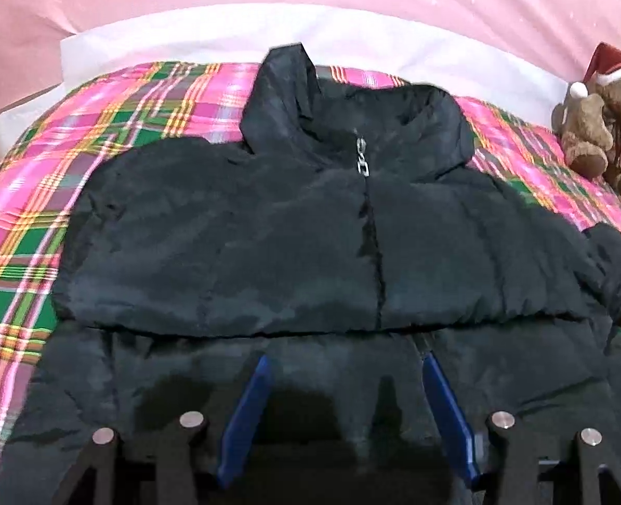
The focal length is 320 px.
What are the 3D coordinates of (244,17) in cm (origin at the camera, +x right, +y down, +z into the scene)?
(-16.1, -52.1, 56.1)

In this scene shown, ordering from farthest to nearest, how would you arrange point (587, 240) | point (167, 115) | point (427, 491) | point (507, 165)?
point (507, 165) > point (167, 115) > point (587, 240) > point (427, 491)

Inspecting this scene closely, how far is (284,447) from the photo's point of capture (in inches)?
4.71

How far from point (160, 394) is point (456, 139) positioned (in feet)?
1.227

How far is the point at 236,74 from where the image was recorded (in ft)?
1.801

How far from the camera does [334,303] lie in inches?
6.48

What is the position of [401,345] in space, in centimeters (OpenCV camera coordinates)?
(5.1, 5.2, 16.9)

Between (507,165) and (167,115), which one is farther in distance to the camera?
(507,165)

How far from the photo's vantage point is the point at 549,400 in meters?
0.140

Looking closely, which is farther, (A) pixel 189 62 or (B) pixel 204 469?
(A) pixel 189 62

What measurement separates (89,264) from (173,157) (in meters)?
0.103

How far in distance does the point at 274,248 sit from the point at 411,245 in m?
0.087

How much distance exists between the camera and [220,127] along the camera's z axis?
0.404m

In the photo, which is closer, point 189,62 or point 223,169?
point 223,169

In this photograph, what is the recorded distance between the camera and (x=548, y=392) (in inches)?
5.68

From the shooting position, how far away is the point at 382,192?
23.3cm

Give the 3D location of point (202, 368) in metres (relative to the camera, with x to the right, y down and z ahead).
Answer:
(-0.053, 0.054, 0.140)

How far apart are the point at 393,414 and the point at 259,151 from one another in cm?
25.0

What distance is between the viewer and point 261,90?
0.332 meters

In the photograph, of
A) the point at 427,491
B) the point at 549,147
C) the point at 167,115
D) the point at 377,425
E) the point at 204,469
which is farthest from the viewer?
the point at 549,147

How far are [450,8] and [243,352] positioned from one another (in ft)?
2.673

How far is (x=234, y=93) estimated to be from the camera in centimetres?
47.6

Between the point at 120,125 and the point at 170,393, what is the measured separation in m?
0.420
